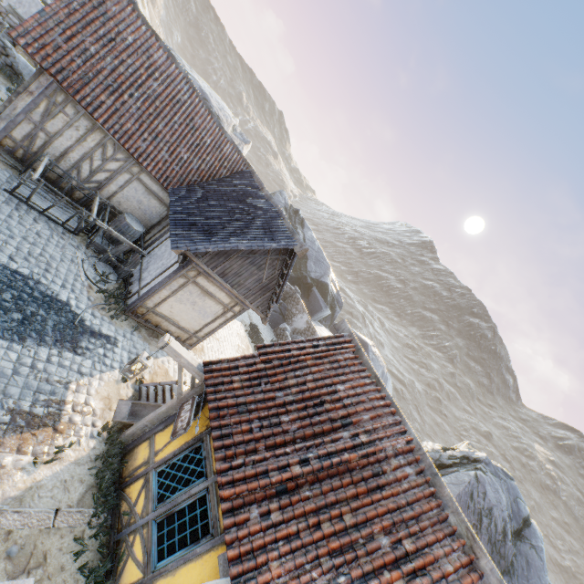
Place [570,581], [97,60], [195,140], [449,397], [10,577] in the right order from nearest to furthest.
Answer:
[10,577]
[97,60]
[195,140]
[570,581]
[449,397]

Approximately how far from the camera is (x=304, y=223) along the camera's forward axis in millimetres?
31156

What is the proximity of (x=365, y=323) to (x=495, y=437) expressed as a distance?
40936mm

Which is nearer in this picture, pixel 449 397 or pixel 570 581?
pixel 570 581

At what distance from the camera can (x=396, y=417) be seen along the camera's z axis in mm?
6082

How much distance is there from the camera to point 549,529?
4988 centimetres

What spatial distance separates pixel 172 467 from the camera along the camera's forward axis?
579cm

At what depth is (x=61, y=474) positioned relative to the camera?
554cm

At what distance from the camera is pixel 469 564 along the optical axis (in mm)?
4488

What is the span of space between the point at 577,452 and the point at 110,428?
115 meters

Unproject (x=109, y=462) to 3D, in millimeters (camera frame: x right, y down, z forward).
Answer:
(-3938, 3681, 6316)

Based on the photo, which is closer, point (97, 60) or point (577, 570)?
point (97, 60)

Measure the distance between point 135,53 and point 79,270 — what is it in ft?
25.4

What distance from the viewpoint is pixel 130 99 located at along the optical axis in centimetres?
1005

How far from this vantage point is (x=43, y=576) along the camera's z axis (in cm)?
455

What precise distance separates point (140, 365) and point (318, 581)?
4635 millimetres

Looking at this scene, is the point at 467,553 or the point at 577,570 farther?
the point at 577,570

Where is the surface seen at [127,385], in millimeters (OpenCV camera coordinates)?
(-4530, 2573, 8031)

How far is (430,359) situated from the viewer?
73438mm

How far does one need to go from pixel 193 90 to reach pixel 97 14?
11.6 ft

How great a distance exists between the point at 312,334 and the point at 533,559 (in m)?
15.1

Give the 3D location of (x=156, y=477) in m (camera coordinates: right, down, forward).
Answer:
(-2.72, 3.72, 5.85)

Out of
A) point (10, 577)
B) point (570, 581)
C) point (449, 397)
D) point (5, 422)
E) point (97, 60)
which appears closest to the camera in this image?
point (10, 577)
